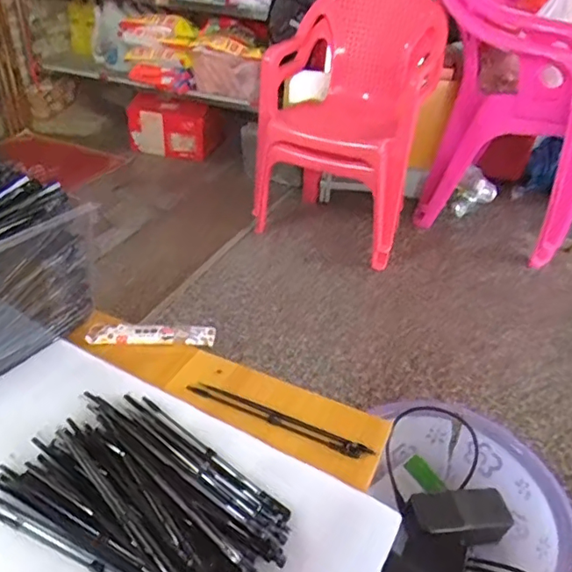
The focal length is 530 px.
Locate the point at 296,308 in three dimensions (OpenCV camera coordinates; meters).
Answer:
(0.030, 0.062, 1.457)

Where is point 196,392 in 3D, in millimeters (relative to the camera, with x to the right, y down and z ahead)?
(-86, 103, 512)

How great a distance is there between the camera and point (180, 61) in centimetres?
204.8

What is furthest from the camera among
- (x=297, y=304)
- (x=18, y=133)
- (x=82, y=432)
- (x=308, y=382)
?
(x=18, y=133)

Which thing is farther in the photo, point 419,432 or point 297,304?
point 297,304

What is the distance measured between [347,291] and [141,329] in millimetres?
1020

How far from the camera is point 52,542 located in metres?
0.37

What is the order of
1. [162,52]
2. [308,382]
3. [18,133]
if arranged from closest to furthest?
[308,382], [162,52], [18,133]

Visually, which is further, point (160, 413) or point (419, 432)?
point (419, 432)

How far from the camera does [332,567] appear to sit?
1.210 feet

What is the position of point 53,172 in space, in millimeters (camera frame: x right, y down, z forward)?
(-929, -454, 2128)

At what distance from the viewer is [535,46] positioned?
150.2cm

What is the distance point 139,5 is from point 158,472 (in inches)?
96.41

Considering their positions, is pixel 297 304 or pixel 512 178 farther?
pixel 512 178

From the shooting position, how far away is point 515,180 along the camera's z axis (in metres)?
2.18

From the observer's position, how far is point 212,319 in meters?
1.42

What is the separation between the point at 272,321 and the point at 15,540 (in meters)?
1.06

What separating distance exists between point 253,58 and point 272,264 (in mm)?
828

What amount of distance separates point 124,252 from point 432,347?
963mm

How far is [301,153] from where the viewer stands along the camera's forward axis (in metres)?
1.58

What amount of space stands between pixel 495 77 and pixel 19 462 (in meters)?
1.72

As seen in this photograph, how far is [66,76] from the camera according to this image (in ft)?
7.97

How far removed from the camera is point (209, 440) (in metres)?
0.45
